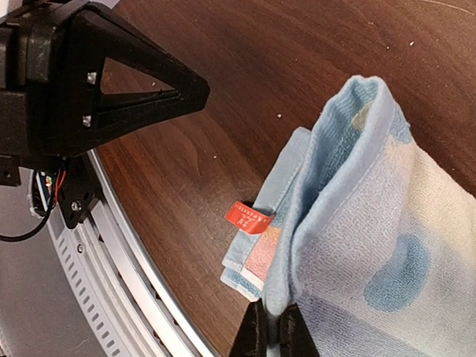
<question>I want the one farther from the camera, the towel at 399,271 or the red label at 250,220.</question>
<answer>The red label</answer>
